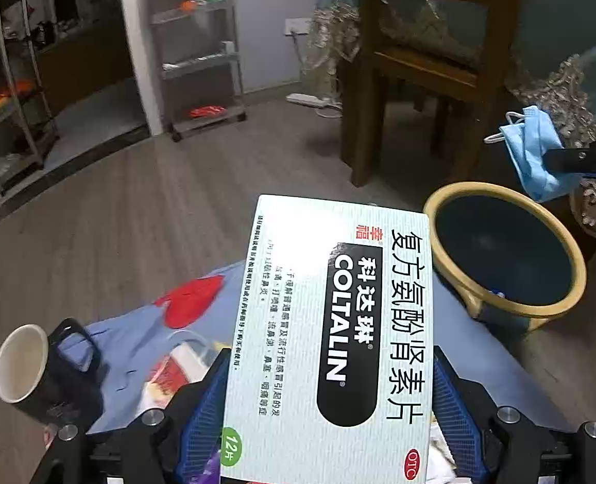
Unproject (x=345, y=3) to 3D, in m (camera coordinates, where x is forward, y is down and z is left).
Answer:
(0.624, -0.602, -0.098)

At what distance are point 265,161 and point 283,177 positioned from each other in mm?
126

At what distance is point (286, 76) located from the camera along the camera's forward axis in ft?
4.895

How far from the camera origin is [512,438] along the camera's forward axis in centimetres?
5.4

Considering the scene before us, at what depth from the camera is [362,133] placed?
0.814m

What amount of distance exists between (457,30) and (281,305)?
0.625 meters

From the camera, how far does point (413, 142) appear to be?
1.118 meters

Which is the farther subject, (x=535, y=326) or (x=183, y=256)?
(x=183, y=256)

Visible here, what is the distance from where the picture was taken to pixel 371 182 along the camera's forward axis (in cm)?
92.6

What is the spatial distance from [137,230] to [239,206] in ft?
1.037

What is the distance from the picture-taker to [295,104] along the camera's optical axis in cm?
144.6

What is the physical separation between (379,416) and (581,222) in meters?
0.524

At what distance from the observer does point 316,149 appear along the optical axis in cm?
109.0

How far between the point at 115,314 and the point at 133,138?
3.553 feet

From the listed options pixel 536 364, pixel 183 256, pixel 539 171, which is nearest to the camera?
pixel 539 171

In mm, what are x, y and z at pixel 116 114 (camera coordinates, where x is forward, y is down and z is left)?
(1791, -897, 1250)

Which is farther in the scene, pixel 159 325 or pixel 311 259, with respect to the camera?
pixel 159 325

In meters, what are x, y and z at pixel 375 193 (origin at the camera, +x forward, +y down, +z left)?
(0.884, -0.140, -0.218)

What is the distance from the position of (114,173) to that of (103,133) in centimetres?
67.9

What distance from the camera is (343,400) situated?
90 millimetres

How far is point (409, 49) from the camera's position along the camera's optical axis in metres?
0.598

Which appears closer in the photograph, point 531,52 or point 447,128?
point 531,52

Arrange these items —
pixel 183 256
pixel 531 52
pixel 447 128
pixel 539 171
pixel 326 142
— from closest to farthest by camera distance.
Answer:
1. pixel 539 171
2. pixel 531 52
3. pixel 183 256
4. pixel 326 142
5. pixel 447 128
